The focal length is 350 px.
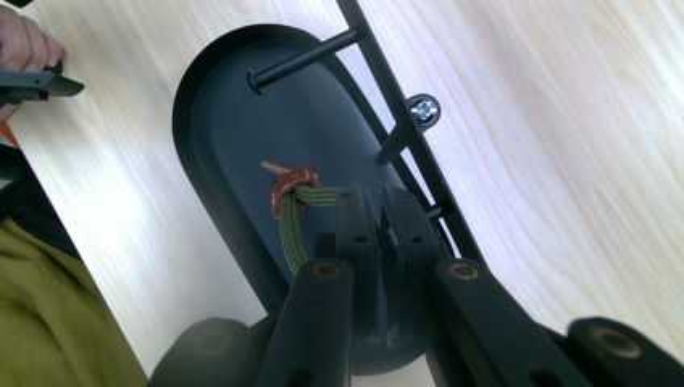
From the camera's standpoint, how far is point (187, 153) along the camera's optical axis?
29.1 centimetres

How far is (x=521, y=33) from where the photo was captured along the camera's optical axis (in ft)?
0.962

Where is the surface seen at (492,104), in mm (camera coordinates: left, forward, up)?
(-129, 296, 77)

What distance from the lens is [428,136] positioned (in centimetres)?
29.8

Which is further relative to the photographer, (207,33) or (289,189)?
(207,33)

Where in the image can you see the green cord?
(291, 231)

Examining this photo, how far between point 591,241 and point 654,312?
0.080 metres

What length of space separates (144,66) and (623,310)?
1.524 feet

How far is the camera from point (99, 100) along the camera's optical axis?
308 millimetres

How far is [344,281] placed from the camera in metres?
0.068

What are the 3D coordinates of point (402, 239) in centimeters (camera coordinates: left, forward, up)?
(-1.4, 8.0, -1.0)

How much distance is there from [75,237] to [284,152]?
0.672ft

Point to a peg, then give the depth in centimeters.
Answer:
(307, 55), 11.8 centimeters

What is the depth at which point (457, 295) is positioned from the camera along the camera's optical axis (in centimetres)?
6.4

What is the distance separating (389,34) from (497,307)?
0.284 m

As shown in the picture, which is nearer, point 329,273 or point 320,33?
point 329,273

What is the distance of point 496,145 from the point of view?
29.6 cm

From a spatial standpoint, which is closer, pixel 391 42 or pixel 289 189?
pixel 289 189

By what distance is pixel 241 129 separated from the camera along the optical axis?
30.3cm
